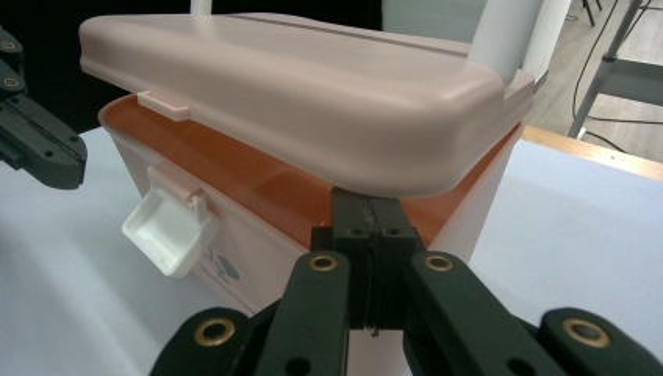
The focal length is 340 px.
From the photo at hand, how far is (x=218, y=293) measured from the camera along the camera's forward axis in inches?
9.41

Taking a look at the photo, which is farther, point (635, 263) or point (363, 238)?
point (635, 263)

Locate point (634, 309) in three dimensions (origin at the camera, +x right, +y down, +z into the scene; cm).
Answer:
(20.9, 8.4, 23.3)

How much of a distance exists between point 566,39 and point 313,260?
3.448 metres

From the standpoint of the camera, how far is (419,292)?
0.065m

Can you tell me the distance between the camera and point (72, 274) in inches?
10.53

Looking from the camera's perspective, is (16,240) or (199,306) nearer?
(199,306)

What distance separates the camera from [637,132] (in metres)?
1.604

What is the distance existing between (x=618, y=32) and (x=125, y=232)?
1.741 metres

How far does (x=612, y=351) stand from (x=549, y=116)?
2.060 meters

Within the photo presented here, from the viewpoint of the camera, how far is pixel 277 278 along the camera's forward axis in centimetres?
14.7

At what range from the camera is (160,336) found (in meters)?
0.227

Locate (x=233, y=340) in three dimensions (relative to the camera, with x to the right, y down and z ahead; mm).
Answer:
(-15, 24, 54)

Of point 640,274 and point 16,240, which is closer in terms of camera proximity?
point 640,274

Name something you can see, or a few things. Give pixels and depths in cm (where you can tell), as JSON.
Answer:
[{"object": "white latch", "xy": [166, 231], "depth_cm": 15.7}, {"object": "lid", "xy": [313, 86]}]

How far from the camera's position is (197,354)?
51 millimetres

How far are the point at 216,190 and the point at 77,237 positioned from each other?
0.239 m

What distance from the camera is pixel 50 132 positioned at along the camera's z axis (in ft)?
0.516
